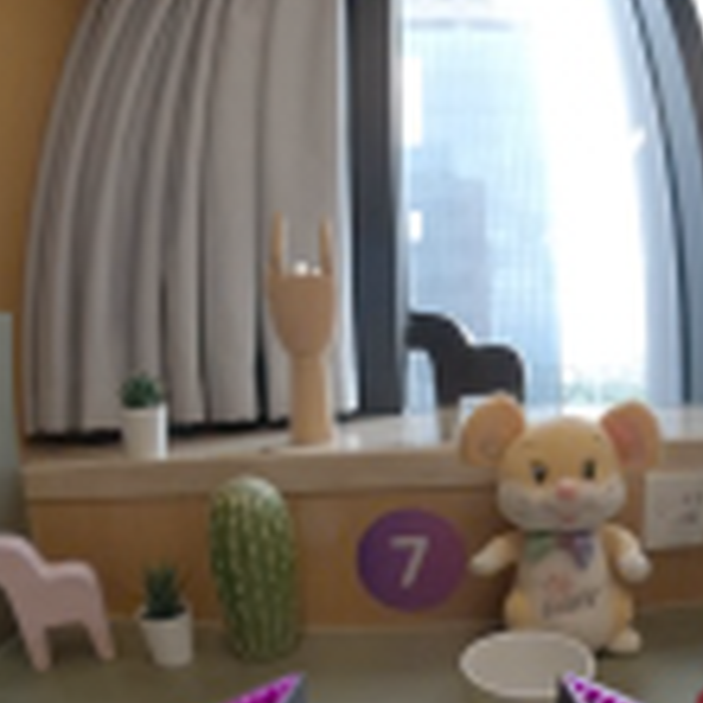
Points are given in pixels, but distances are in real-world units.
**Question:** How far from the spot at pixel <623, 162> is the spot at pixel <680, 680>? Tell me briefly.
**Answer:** About 1160 millimetres apart.

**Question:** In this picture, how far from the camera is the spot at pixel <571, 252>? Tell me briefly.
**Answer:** 1178 millimetres.

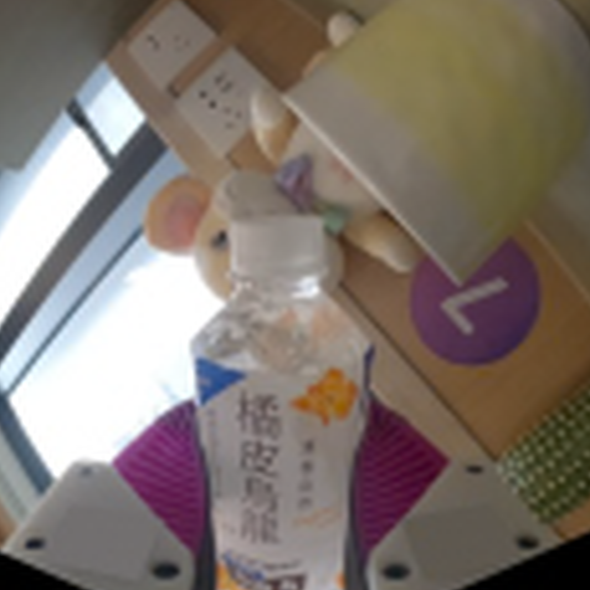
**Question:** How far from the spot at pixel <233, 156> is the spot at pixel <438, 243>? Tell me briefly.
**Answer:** About 338 millimetres apart.

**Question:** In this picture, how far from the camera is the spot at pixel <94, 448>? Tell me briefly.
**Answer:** 1336 millimetres.

